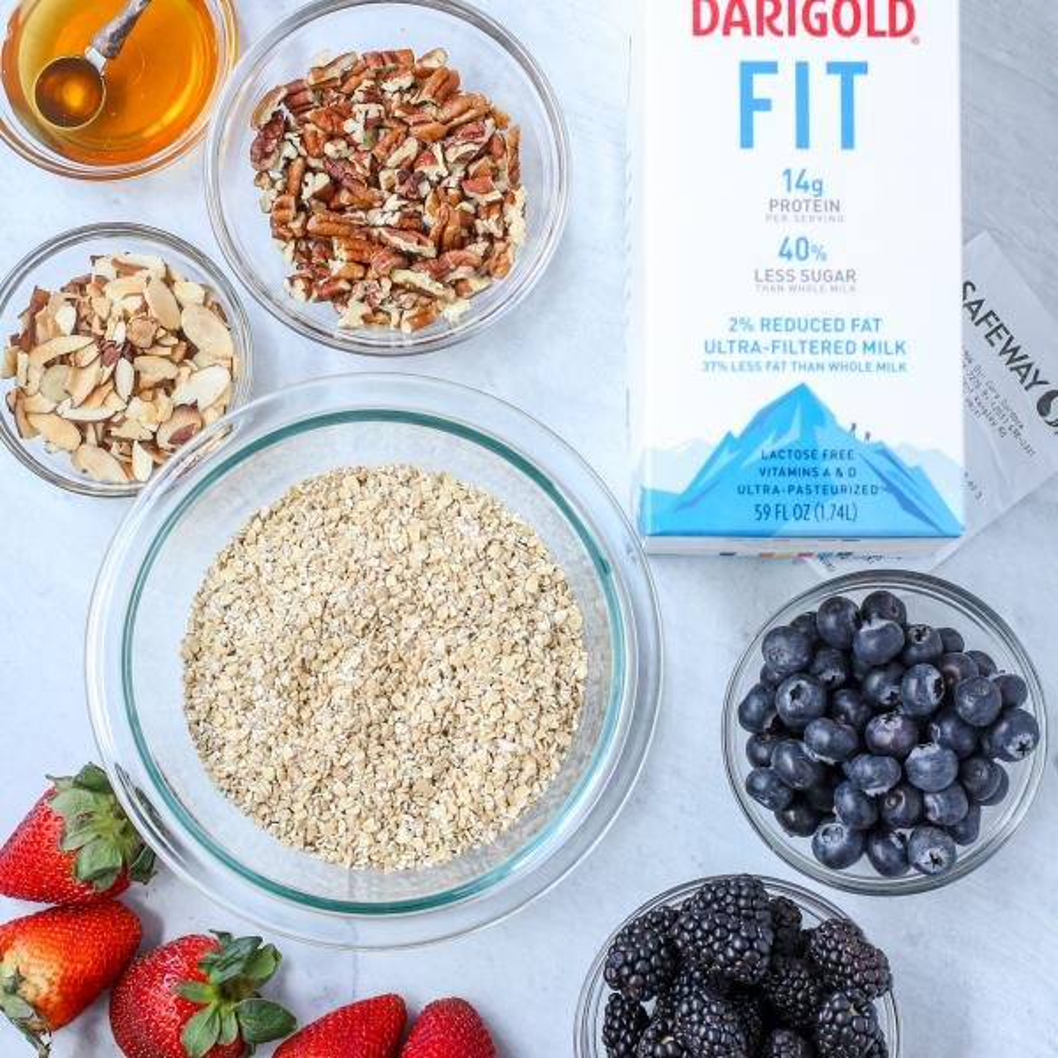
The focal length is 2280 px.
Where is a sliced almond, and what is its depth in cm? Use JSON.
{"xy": [59, 348], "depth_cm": 77.5}
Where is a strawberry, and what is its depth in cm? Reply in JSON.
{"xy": [198, 1000], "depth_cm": 76.2}
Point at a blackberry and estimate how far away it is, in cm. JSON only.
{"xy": [729, 928], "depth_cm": 70.9}
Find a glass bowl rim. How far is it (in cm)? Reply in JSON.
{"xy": [610, 584], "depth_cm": 76.3}
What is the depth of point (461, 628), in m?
0.75
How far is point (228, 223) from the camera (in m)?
0.79
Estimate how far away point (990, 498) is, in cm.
78.3
